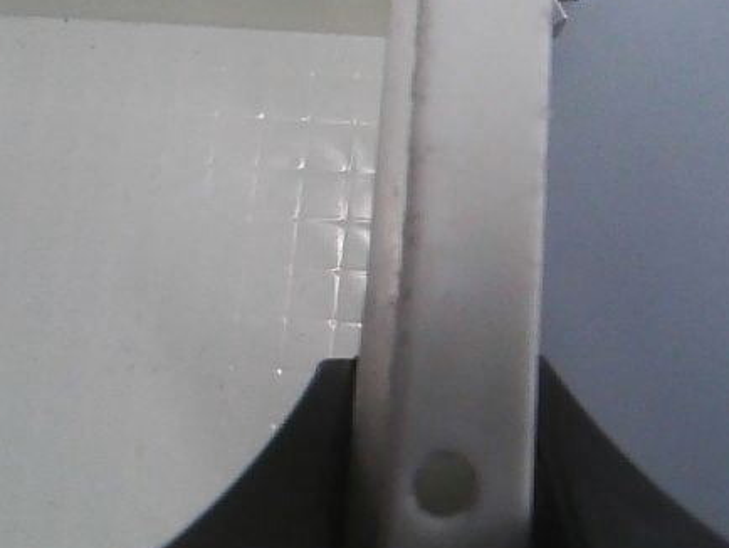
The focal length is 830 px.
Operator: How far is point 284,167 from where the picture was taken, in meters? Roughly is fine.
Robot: 0.47 m
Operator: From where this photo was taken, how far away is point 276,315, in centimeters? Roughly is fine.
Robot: 52 cm
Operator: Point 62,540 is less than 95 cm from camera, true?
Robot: yes
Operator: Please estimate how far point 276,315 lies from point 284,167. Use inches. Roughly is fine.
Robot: 4 in
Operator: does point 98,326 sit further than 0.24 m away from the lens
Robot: yes
